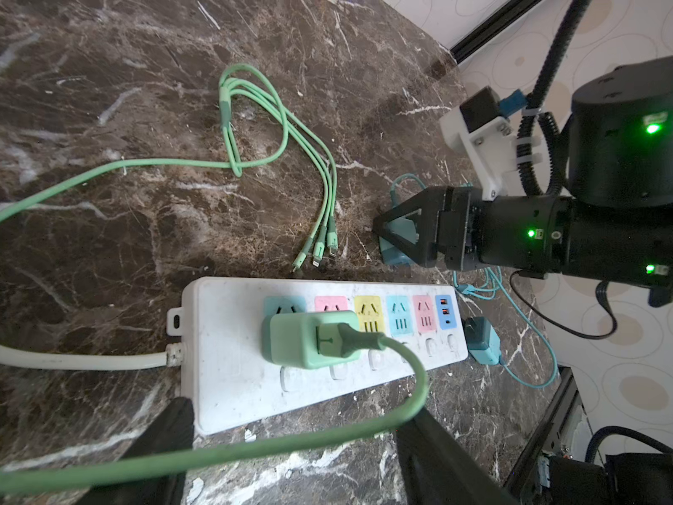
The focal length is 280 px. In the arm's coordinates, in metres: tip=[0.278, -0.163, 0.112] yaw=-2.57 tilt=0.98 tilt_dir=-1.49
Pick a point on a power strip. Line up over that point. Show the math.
Power strip: at (231, 349)
Spot straight below the gripper: (217, 394)
Offset right in the picture ≈ 0.006 m
Offset up in the picture ≈ 0.022 m
Picture right, in the arm's axes = (cos(yaw), sin(yaw)) = (cos(-2.57), sin(-2.57)) = (-0.841, -0.541)
Picture up, in the arm's axes = (-sin(yaw), cos(yaw)) = (0.541, -0.841)
Move = offset right × picture right + offset up × picture up = 0.006 × (-0.841, -0.541) + 0.022 × (0.541, -0.841) = (0.007, -0.022) m
Target = tip + move = (0.278, -0.163) + (0.007, -0.022) = (0.285, -0.185) m
Distance to move = √(0.007² + (-0.022)²) = 0.023 m
Lined up before moving (within 0.02 m)? 0.023 ≥ 0.02, so no
